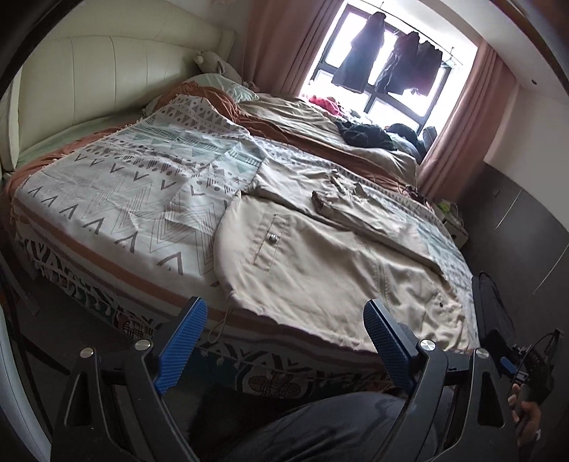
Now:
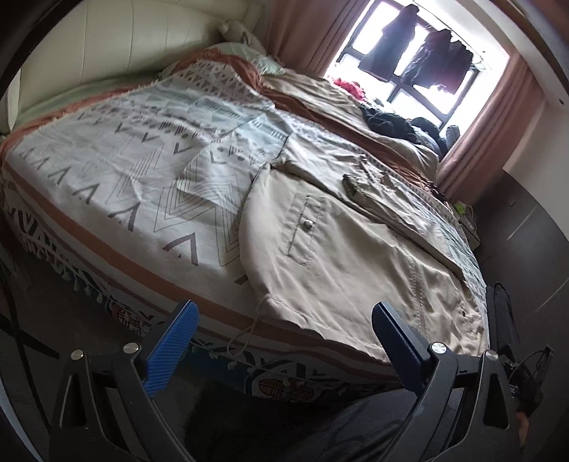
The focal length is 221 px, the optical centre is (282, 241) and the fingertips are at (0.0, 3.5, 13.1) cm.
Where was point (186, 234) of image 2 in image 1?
[173, 253]
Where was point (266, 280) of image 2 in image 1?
[232, 281]
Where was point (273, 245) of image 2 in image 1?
[240, 257]
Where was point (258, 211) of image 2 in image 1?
[228, 232]
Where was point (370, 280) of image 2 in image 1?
[331, 280]
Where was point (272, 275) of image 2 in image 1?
[237, 278]
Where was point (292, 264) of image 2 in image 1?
[256, 270]
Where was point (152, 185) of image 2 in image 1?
[145, 217]
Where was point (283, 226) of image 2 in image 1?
[251, 242]
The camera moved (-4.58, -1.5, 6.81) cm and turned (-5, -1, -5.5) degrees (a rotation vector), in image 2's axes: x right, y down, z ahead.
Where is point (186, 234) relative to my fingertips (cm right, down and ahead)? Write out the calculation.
Same point in image 1: (173, 253)
Lens distortion: too large to triangulate
Estimated depth ≈ 22.2 cm
Right of the camera ≈ -10.4 cm
Down from the camera ≈ -0.7 cm
Offset = (right, down, depth) − fingertips = (-10.4, -0.7, 22.2) − (0.0, 3.5, 13.1) = (-10.4, -4.2, 9.1) cm
Is that point where the fingertips would close? no
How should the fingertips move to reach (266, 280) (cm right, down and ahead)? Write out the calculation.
Same point in image 1: (232, 281)
Lens distortion: too large to triangulate
Estimated depth ≈ 19.7 cm
Right of the camera = (x − centre x) × depth ÷ focal length = (266 − 282) × 19.7 ÷ 221 = -1.4 cm
Down from the camera = (y − centre y) × depth ÷ focal length = (280 − 241) × 19.7 ÷ 221 = 3.5 cm
Offset = (right, down, depth) − fingertips = (-1.4, 3.5, 19.7) − (0.0, 3.5, 13.1) = (-1.4, 0.0, 6.6) cm
Is that point where the fingertips would close? no
